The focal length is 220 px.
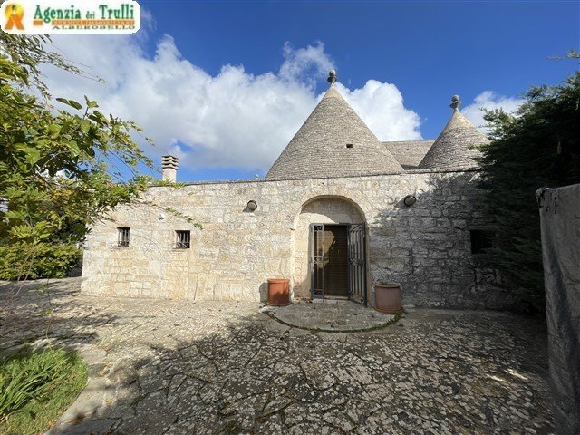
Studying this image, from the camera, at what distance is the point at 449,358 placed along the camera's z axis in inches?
127

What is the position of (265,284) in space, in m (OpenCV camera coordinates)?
(-0.66, 1.84, 6.10)

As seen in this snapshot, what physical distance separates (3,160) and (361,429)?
3.46 metres

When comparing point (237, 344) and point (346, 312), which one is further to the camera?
point (346, 312)

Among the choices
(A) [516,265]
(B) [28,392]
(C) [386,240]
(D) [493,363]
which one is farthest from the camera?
(C) [386,240]

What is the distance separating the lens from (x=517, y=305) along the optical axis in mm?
5074

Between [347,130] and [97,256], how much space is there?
387 inches

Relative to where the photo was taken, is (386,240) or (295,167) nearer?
(386,240)

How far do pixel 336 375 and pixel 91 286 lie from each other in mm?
7861

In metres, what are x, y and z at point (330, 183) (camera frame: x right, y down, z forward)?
(1.12, -0.95, 6.15)

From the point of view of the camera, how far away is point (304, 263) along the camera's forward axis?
6.53 m

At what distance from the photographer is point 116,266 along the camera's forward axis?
6820mm

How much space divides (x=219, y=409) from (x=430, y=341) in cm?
339

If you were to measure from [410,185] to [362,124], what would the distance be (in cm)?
495

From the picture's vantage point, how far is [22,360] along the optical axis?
2891 millimetres

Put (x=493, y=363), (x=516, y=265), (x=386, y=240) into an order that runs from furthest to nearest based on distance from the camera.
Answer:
(x=386, y=240) → (x=516, y=265) → (x=493, y=363)

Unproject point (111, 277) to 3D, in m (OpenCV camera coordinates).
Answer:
(-5.53, 1.86, 6.82)

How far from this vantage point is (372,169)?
303 inches

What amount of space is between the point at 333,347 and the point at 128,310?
501 cm

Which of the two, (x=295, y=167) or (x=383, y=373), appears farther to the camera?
(x=295, y=167)

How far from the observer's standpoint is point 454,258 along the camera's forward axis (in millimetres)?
5418

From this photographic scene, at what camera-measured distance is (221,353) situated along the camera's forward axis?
3.35m

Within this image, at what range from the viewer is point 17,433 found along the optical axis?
2029mm
